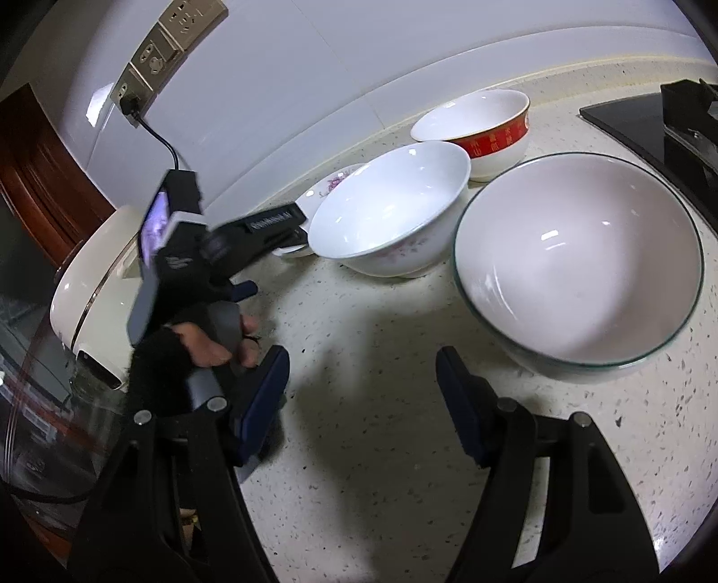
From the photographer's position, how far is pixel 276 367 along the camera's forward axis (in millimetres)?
96

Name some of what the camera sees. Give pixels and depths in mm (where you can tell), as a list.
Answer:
- wall socket (135,97)
- red-banded bowl (485,130)
- white bowl (391,220): 209 mm

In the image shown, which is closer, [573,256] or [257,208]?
[573,256]

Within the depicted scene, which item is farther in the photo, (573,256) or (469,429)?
(573,256)

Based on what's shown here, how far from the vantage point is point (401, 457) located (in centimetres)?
11.6

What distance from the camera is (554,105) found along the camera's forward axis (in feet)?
0.70

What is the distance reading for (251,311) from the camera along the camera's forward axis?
27.7cm

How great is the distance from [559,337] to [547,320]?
10mm

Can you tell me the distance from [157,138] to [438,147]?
41.2 cm

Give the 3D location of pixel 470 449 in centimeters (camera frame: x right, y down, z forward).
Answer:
(3.1, 4.7, 6.6)

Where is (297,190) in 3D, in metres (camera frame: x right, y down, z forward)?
(-0.093, -0.134, 0.360)

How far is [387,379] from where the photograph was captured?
0.15m

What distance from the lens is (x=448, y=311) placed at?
0.16 metres

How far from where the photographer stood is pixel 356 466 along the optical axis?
0.406ft

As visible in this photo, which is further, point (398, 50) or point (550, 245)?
point (398, 50)

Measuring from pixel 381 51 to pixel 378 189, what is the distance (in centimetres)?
18.7

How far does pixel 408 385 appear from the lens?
0.14 metres

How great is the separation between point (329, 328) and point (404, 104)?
264mm
